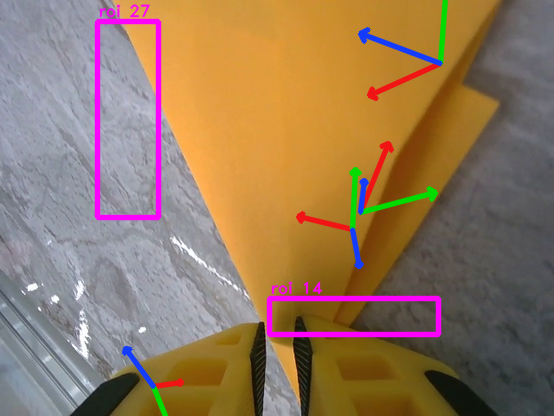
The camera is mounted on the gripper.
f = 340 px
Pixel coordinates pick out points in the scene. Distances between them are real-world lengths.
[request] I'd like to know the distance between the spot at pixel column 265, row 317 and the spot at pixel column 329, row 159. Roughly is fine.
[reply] 2 inches
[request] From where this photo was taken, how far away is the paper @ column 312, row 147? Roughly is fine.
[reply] 3 inches
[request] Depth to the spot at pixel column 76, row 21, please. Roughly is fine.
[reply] 4 inches
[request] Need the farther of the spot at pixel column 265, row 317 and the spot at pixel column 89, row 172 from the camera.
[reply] the spot at pixel column 89, row 172
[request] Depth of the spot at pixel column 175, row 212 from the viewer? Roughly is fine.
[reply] 4 inches
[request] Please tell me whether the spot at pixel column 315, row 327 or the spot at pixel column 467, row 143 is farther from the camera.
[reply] the spot at pixel column 315, row 327
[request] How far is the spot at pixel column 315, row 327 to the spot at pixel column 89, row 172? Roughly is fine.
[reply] 4 inches
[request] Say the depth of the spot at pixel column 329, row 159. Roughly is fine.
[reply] 3 inches
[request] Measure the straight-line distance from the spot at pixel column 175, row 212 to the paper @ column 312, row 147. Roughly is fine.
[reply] 2 inches
